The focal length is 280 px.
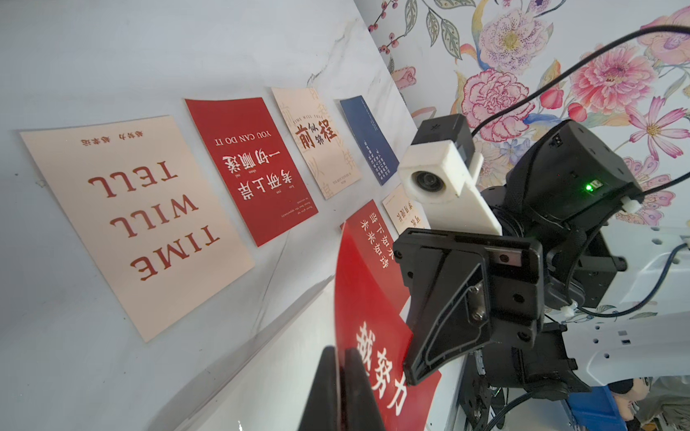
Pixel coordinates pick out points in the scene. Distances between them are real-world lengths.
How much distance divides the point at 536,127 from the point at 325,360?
2.242 feet

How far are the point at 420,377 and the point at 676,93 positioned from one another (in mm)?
671

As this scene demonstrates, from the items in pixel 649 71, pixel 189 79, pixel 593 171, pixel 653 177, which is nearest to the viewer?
pixel 593 171

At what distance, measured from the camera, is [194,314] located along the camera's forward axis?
0.689 ft

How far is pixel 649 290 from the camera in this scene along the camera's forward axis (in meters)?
0.237

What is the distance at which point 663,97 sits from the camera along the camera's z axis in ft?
1.543

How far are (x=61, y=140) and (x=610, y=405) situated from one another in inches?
44.73

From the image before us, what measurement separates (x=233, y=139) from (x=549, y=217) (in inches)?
11.42

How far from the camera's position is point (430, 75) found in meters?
0.657

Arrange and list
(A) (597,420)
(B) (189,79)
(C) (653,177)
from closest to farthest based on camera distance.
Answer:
(B) (189,79)
(C) (653,177)
(A) (597,420)

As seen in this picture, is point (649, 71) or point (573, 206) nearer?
point (573, 206)

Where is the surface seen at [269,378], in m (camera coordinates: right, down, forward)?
(-0.059, 0.121, 0.224)

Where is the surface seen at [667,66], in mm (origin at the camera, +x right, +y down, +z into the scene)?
(548, -238, 456)

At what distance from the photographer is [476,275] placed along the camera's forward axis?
0.174 metres

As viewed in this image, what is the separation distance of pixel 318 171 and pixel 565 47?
541 millimetres

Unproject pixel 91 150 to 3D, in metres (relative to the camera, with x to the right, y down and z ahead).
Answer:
(-0.178, -0.043, 0.196)

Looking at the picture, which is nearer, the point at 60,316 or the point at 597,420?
the point at 60,316

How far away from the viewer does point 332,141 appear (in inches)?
15.65

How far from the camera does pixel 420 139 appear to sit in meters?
0.165

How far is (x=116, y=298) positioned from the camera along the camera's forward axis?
182 millimetres

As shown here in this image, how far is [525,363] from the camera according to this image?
1.346 ft

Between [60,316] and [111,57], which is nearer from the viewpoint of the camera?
[60,316]

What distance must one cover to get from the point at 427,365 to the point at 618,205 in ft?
0.562
